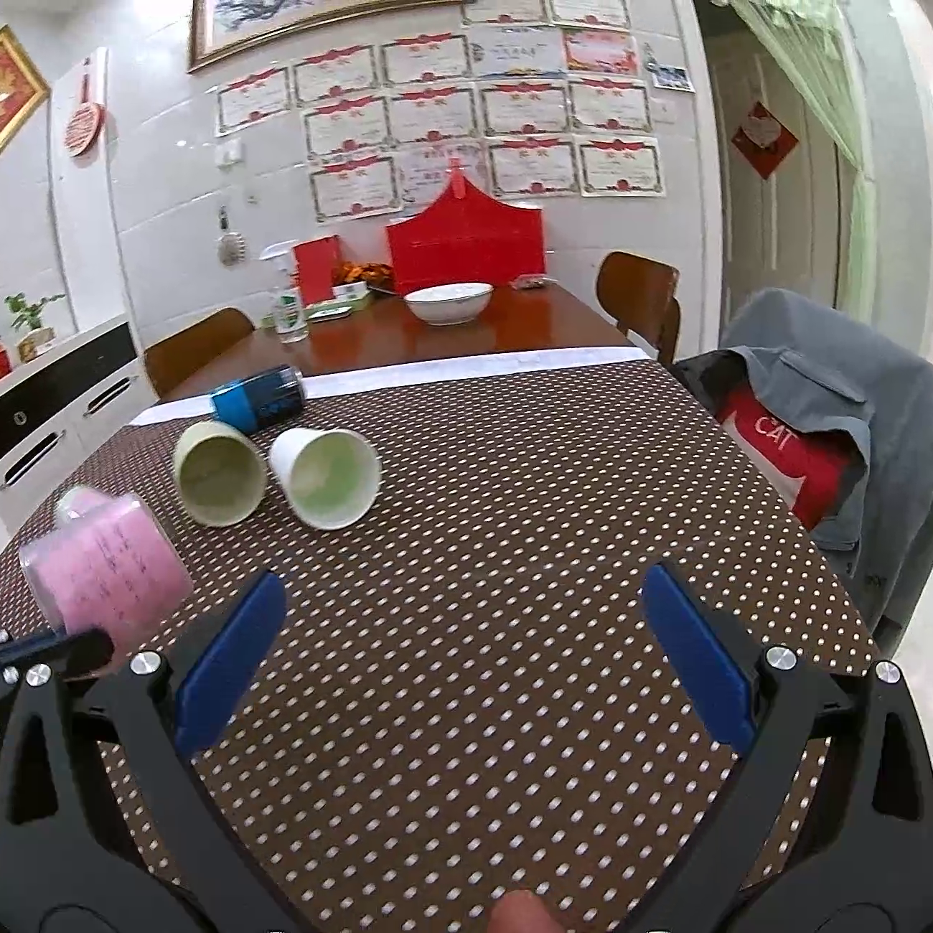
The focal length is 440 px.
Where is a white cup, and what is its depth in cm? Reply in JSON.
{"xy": [328, 474], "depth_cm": 33.4}
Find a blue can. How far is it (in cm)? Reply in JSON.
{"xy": [252, 402], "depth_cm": 46.4}
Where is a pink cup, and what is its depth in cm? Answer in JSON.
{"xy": [109, 571], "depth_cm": 12.6}
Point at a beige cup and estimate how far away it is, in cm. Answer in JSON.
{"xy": [220, 471], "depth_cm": 35.0}
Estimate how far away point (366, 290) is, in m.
1.177
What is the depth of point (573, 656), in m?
0.209
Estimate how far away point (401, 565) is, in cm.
28.4
